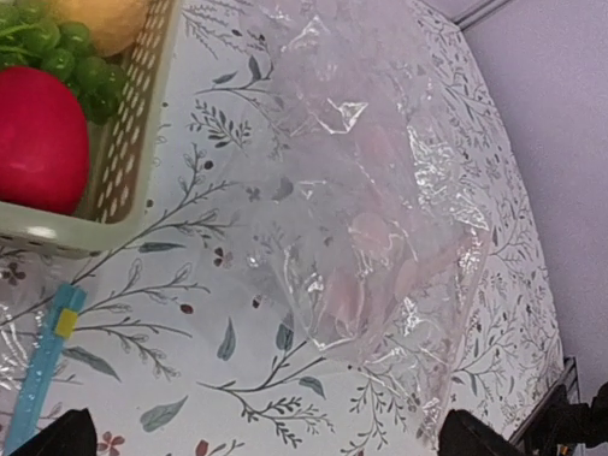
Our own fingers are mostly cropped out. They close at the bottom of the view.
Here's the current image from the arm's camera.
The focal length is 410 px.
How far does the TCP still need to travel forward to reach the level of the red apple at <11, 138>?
7.5 cm in the pointing direction.
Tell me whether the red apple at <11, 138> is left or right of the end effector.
Confirmed: left.
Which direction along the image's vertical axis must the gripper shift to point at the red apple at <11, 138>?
Up.
